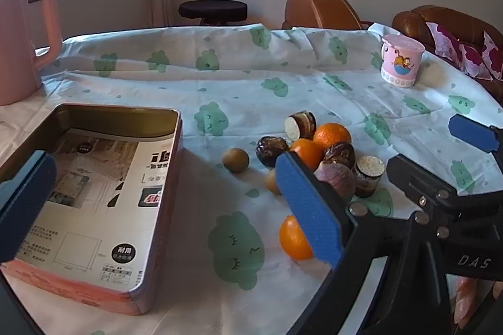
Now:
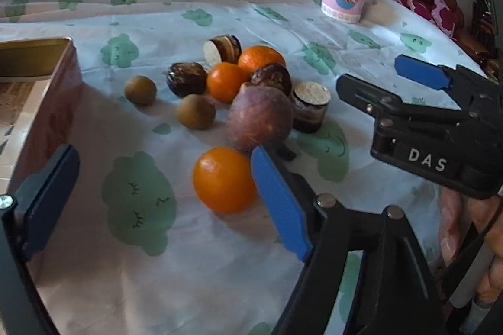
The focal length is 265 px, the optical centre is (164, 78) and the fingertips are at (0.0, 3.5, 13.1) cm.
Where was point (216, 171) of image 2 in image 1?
[300, 230]
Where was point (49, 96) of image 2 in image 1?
[171, 166]
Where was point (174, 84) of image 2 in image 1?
[263, 155]
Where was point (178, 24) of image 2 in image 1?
[259, 94]
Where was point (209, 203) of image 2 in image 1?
[289, 252]
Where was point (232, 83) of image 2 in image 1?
[310, 159]
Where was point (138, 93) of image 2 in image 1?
[235, 163]
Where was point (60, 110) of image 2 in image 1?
[174, 176]
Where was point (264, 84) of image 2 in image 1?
[335, 160]
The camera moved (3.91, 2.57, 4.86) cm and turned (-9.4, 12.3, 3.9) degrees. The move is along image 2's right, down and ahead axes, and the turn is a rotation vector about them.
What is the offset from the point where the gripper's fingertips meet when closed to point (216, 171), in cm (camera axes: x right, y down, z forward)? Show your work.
Same point in image 1: (300, 230)
Lens distortion: too large to triangulate
Depth: about 13.0 cm
Right of the camera: about 2.7 cm
Down from the camera: about 4.9 cm
From the fingertips = (right, down, depth) - fingertips = (2.7, 4.9, 13.0) - (0.0, 3.5, 13.1) = (2.7, 1.4, -0.1) cm
Is that point where the fingertips would close? maybe
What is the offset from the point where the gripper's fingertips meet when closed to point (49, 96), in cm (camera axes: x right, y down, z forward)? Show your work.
Same point in image 1: (171, 166)
Lens distortion: too large to triangulate
Depth: about 16.2 cm
Right of the camera: about -7.5 cm
Down from the camera: about 1.2 cm
From the fingertips = (right, down, depth) - fingertips = (-7.5, 1.2, 16.2) - (0.0, 3.5, 13.1) = (-7.5, -2.3, 3.1) cm
Is that point where the fingertips would close? no
